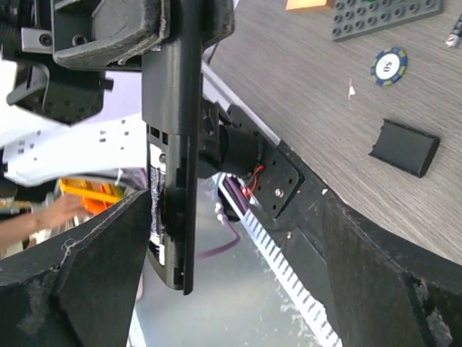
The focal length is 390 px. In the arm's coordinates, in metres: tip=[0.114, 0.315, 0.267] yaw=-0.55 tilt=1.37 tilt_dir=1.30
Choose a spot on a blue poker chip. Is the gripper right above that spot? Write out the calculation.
Blue poker chip: pixel (388, 66)
Spot straight below the gripper: (234, 202)
Error right in the image ≈ -0.065 m (measured in the arm's xy plane; from this camera angle, the point appears right of the landing spot)
Error up in the image ≈ 0.189 m
Image right, in the arm's axes = (cos(yaw), sin(yaw)) = (cos(-0.55), sin(-0.55)) = (0.853, -0.523)
Image up, in the arm's axes = (-sin(yaw), cos(yaw)) = (0.523, 0.853)
Move = error right × image right + error up × image up = -0.065 × (0.853, -0.523) + 0.189 × (0.523, 0.853) = (0.043, 0.195) m
Target = tip + move = (0.114, 0.315) + (0.043, 0.195) = (0.157, 0.510) m
Length of the move = √(0.043² + 0.195²) = 0.200 m
Lined up (within 0.02 m)? 0.200 ≥ 0.02, so no
